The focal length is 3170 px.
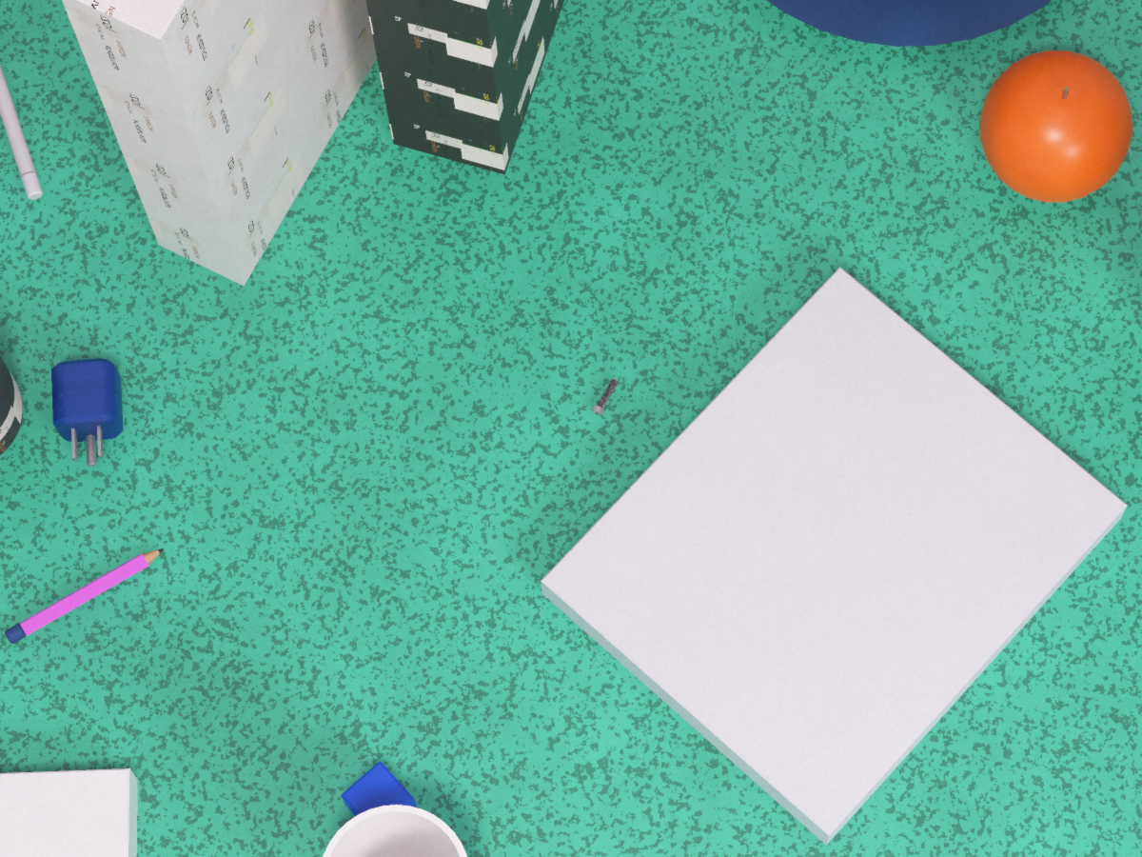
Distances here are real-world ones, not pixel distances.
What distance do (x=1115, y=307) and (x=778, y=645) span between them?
0.829 feet

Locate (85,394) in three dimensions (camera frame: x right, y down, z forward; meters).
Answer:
(-0.240, -0.017, 1.564)

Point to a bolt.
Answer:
[604,398]

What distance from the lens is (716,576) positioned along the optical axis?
153.6 centimetres

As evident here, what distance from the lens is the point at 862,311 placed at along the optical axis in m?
1.58

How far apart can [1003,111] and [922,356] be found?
0.13m

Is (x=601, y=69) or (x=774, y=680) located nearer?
(x=774, y=680)

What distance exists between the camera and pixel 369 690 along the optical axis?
1.55m

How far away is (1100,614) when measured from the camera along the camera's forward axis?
1550 mm

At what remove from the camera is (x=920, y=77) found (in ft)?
5.39

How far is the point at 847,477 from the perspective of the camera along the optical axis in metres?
1.55

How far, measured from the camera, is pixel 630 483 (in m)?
1.58

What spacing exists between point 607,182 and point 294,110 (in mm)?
172

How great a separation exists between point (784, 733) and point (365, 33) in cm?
41.6

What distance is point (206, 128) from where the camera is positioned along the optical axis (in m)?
1.45

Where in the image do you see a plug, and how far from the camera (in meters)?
[87, 404], 1.562 meters

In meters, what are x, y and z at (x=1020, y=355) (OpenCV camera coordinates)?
(0.226, -0.037, 1.594)

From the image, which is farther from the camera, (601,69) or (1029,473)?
(601,69)
